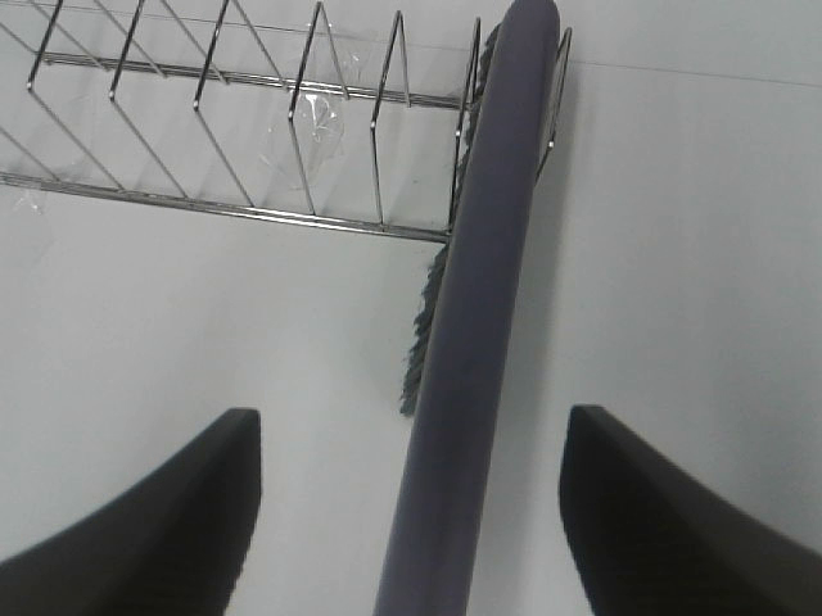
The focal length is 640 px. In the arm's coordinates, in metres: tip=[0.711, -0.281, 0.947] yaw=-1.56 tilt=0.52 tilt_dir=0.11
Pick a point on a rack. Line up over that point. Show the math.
Rack: pixel (109, 186)
Going straight down, the gripper lands at: (420, 418)
Gap right in the image ~ -0.188 m
Gap up in the image ~ 0.130 m
Image right, in the arm's axes = (cos(yaw), sin(yaw)) = (cos(-1.56), sin(-1.56)) = (0.011, -1.000)
Image up, in the arm's axes = (-sin(yaw), cos(yaw)) = (1.000, 0.011)
Move = gap right * image right + gap up * image up = -0.188 * (0.011, -1.000) + 0.130 * (1.000, 0.011) = (0.128, 0.189) m
Goal = tip + move = (0.711, -0.281) + (0.128, 0.189) = (0.839, -0.092) m
Length of the move = sqrt(0.128**2 + 0.189**2) = 0.228 m
Lined up to begin with (within 0.02 m)? 0.228 >= 0.02, so no
